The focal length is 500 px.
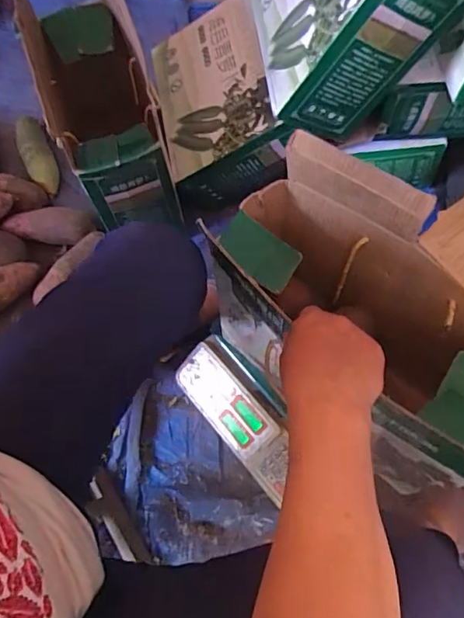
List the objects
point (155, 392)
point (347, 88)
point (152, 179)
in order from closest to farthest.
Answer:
point (347, 88), point (152, 179), point (155, 392)

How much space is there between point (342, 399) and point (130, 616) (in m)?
0.266

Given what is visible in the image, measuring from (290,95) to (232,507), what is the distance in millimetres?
607

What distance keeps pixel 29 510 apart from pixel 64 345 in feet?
0.488

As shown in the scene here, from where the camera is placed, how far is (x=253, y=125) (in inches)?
31.72

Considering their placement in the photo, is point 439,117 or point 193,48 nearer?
point 439,117

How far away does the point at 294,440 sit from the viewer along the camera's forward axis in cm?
33.2

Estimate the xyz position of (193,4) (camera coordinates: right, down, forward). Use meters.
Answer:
(-0.086, -0.686, 1.111)

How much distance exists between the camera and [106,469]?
0.782 metres

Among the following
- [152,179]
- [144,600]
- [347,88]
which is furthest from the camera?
[152,179]

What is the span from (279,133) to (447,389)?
0.464 m

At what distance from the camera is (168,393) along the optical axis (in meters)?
0.835

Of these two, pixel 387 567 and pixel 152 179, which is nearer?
pixel 387 567

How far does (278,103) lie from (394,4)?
182 mm

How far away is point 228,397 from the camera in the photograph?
780 mm

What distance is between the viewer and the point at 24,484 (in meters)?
0.409

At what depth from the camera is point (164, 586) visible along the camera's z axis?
17.36 inches

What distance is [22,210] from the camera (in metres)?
0.916

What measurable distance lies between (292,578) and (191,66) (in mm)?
856

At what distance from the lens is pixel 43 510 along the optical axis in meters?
0.402

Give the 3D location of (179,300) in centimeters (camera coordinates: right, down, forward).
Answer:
(-5.0, -0.8, 47.0)

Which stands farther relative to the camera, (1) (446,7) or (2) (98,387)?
(1) (446,7)

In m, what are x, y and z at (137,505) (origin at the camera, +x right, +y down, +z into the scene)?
(-0.145, 0.301, 0.767)
